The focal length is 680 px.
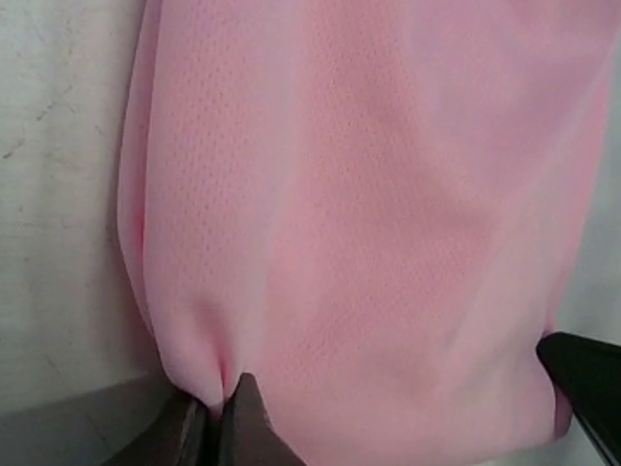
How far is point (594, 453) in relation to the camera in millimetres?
388

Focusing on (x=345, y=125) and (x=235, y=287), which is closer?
(x=235, y=287)

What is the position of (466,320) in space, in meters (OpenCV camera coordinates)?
(0.051, 0.029, 0.227)

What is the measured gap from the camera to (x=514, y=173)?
230 mm

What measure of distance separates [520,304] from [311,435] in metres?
0.13

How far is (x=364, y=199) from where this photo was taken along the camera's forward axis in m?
0.18

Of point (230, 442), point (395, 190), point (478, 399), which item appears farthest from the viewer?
point (478, 399)

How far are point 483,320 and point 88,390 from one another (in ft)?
0.51

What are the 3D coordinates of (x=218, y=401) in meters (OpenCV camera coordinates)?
(-0.017, 0.031, 0.122)

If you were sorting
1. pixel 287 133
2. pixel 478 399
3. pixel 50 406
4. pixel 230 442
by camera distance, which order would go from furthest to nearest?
pixel 478 399, pixel 287 133, pixel 50 406, pixel 230 442

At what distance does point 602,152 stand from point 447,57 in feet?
0.60

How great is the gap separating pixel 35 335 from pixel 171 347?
26 mm

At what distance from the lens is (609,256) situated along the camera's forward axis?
0.37 metres

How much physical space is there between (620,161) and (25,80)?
330 millimetres

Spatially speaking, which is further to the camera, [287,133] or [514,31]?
[514,31]

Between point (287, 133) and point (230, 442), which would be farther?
point (287, 133)

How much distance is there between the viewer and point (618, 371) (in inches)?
10.90

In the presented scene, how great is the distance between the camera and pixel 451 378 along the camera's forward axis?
0.740 feet

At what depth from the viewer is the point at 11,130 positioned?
11.0 centimetres

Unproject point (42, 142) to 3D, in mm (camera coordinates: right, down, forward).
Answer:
(-46, -16, 115)

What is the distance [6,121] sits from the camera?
109mm

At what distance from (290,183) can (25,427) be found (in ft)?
0.25

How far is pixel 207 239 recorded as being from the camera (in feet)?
0.43
